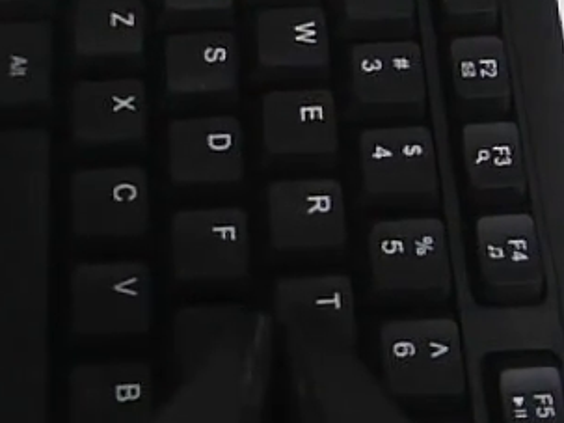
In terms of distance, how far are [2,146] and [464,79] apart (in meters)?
0.093

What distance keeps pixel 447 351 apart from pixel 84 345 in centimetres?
6.7

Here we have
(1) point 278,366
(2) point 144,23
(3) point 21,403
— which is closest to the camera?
(1) point 278,366

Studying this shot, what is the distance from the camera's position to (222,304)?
17.3cm

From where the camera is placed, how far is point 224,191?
17.9 centimetres

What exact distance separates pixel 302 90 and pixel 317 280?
1.55 inches

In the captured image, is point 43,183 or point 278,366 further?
point 43,183

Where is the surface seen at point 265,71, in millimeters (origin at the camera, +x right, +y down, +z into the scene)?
(-3, -29, 186)

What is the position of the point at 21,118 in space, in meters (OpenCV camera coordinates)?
(-0.053, -0.019, 0.185)

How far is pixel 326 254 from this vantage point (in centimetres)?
17.6

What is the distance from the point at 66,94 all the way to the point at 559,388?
4.35 inches

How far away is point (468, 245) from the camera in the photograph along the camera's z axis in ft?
0.583

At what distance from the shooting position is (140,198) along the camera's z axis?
178 mm

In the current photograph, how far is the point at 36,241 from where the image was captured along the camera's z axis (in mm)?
175

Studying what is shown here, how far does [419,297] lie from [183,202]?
49 mm

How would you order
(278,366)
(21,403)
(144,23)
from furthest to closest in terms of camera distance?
(144,23)
(21,403)
(278,366)

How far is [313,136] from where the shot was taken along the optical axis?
0.181m

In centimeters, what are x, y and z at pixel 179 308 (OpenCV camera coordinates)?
(-1.9, 1.8, 17.3)

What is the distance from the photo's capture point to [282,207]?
0.581ft

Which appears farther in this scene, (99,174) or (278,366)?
(99,174)

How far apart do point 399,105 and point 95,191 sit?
0.205 feet

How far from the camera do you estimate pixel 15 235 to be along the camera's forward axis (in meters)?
0.176
